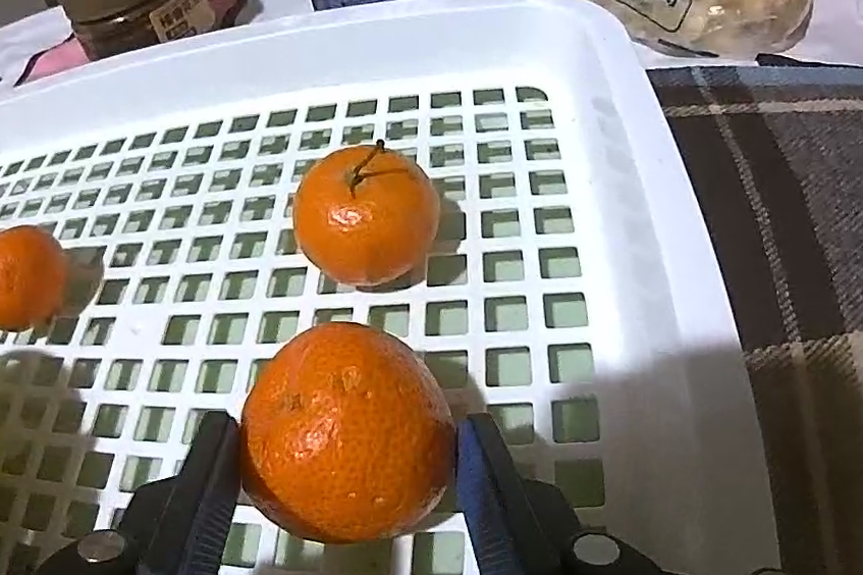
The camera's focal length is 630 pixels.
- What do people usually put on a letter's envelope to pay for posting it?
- A postage stamp
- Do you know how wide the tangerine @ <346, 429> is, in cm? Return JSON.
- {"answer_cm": 4.0}
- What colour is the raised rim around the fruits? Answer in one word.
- White
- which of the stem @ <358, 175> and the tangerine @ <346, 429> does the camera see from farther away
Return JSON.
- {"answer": "stem"}
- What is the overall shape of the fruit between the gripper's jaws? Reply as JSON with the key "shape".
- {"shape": "round"}
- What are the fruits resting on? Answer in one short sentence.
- They are resting on a plastic basket with a grid of holes.
